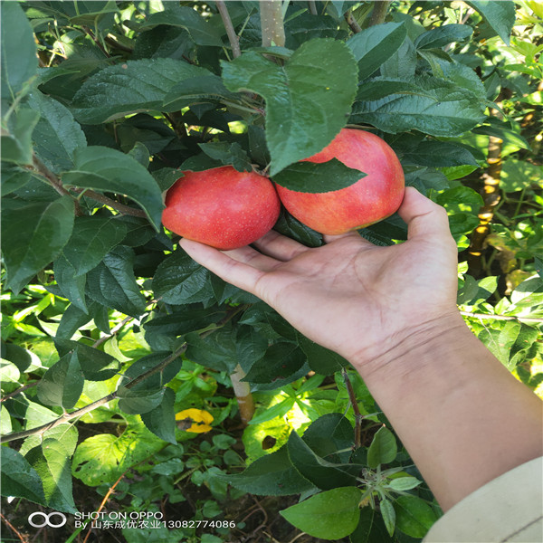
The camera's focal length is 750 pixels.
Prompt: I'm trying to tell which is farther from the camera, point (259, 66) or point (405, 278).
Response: Point (405, 278)

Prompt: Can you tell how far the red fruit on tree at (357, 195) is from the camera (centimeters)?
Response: 46.2cm

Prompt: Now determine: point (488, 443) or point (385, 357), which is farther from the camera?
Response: Point (385, 357)

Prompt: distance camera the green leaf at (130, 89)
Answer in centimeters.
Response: 44.0cm

